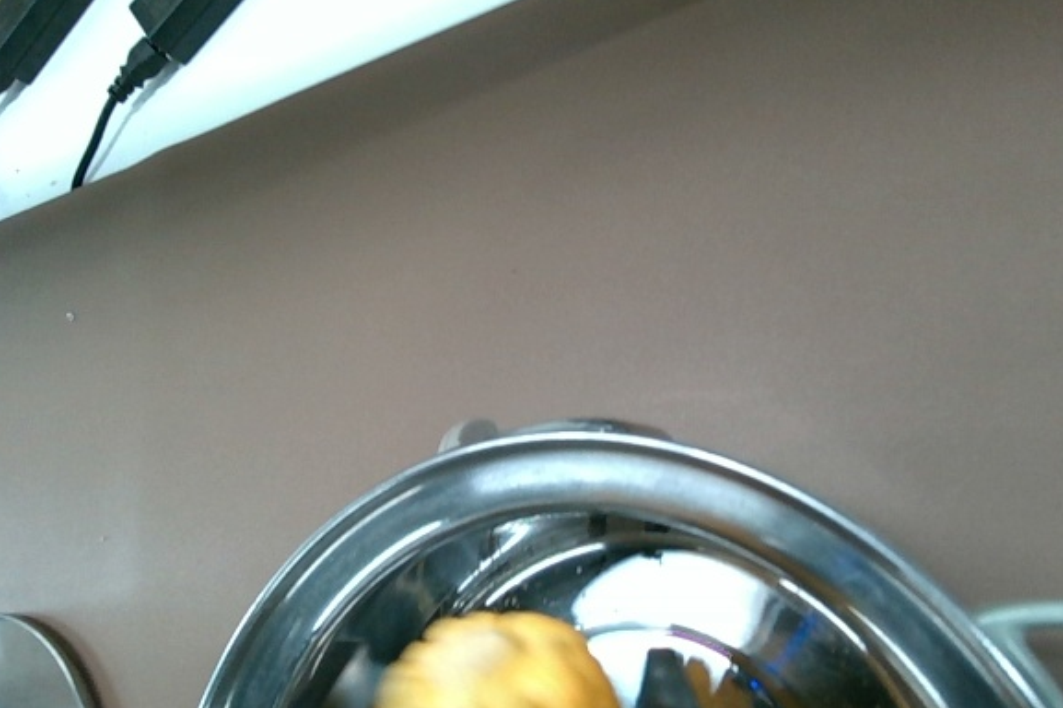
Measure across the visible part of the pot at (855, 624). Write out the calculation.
Actual span: about 19.2 cm
Opposite edges: (279, 573), (1039, 668)
Span in the image = sqrt((1039 - 279)^2 + (668 - 573)^2) = 766 px
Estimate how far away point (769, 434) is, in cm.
29.8
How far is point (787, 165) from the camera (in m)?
0.318
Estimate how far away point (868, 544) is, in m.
0.153
